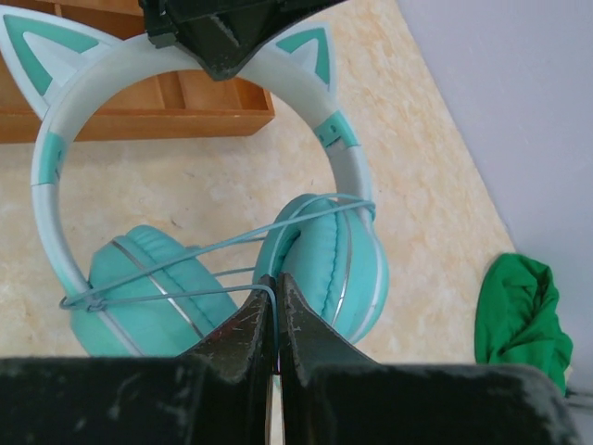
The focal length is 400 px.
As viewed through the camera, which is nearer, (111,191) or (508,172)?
(111,191)

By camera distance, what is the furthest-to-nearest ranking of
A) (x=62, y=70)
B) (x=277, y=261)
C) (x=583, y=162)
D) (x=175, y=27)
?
(x=583, y=162), (x=277, y=261), (x=62, y=70), (x=175, y=27)

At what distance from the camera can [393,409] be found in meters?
0.03

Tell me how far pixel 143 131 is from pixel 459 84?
512 mm

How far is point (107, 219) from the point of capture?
0.32 m

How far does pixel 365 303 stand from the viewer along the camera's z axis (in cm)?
19.0

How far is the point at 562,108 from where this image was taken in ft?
1.83

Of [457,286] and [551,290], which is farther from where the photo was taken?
[551,290]

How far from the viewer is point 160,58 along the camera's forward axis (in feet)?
0.63

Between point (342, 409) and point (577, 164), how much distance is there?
68.3 cm

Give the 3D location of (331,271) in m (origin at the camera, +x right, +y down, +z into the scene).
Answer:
(0.016, 0.023, 0.188)

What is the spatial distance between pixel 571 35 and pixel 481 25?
0.12m

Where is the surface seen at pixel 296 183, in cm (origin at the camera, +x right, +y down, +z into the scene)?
(0.0, -4.3, 44.2)

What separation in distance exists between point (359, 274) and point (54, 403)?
16.9 centimetres

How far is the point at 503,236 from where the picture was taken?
67.9 cm

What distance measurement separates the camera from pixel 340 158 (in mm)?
238

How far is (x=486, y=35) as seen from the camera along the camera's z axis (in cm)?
58.2

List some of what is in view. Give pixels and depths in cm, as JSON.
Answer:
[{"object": "headphones", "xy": [325, 260], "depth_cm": 19.0}]
